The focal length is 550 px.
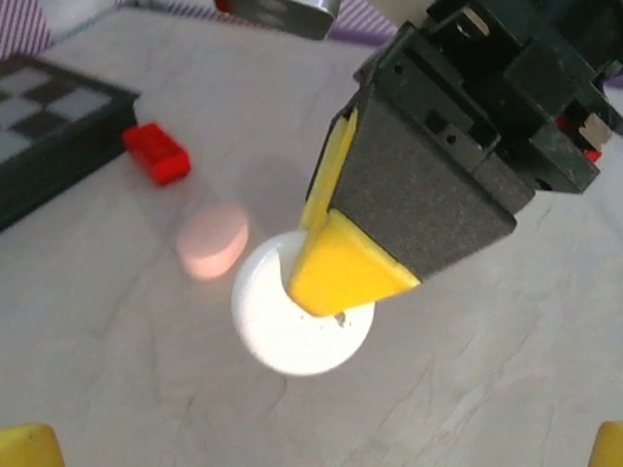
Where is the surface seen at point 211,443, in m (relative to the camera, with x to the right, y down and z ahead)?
(-0.053, 0.112, 0.288)

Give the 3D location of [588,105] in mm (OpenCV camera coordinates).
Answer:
(76, -35, 148)

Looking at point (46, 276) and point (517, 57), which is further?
point (46, 276)

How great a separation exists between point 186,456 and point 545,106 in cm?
24.2

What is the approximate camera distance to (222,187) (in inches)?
17.87

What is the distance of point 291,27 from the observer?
0.612ft

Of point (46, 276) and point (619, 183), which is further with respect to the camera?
point (619, 183)

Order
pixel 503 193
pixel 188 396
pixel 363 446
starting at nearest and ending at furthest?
pixel 503 193 < pixel 363 446 < pixel 188 396

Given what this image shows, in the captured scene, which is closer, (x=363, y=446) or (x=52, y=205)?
(x=363, y=446)

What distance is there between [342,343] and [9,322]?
266mm

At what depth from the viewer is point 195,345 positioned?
1.103 ft

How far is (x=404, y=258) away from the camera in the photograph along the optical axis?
160 millimetres

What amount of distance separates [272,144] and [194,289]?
0.592ft

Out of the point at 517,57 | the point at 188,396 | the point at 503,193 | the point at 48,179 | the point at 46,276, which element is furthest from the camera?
the point at 48,179

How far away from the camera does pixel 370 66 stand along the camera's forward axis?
20.3cm

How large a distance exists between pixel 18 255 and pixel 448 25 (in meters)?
0.360

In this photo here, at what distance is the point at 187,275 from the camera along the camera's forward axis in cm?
38.0

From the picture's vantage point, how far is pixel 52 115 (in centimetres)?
46.8

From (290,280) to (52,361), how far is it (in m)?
0.221

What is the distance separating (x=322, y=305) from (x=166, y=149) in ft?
1.040

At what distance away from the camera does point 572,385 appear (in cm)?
30.6

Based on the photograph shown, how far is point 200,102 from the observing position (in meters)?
0.561

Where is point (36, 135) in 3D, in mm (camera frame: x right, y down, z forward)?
(-221, -78, 443)
